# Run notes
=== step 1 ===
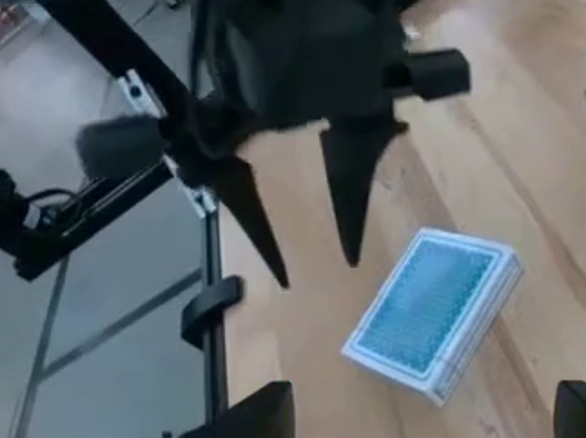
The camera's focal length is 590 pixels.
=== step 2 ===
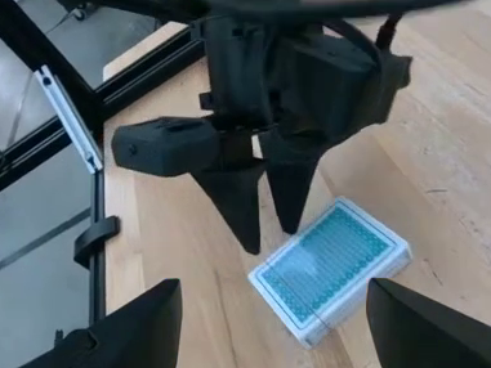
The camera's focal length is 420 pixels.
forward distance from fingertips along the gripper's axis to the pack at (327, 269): 14.9 cm
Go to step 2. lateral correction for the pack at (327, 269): right: 5.1 cm
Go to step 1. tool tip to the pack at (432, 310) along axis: 19.4 cm
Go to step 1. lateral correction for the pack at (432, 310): right
